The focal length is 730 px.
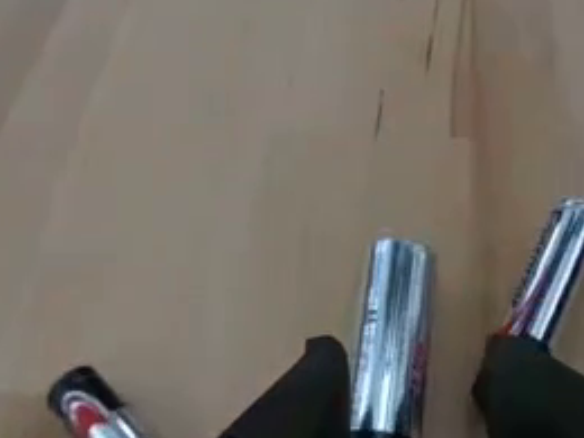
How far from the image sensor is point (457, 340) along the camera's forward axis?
0.133 meters

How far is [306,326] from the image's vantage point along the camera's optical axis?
0.139 meters

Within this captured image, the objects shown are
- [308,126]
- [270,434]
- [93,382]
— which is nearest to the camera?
[270,434]

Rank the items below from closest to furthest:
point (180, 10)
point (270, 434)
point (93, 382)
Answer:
point (270, 434)
point (93, 382)
point (180, 10)

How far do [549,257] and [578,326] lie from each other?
1.4cm

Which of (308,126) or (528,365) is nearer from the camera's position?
(528,365)

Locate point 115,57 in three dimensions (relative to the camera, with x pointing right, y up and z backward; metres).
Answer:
(-0.045, 0.041, -0.192)

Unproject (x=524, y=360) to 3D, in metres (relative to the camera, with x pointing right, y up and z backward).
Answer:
(0.030, -0.018, -0.091)

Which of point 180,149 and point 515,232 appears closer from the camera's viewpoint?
point 515,232

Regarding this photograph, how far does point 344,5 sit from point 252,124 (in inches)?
1.77

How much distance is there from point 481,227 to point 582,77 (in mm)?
48

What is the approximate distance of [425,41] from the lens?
0.179m

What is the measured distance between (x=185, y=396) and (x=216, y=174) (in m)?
0.052

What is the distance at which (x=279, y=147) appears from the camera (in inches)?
6.52

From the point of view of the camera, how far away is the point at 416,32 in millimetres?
181

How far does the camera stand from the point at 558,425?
2.84 inches

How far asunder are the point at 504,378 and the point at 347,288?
56mm

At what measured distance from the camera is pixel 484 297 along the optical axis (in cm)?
13.7

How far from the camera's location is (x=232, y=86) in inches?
7.06

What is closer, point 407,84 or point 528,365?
point 528,365

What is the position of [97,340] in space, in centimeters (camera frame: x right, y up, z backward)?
(-3.8, -2.4, -14.4)

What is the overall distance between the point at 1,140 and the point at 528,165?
12.4cm

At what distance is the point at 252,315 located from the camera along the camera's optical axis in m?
0.142
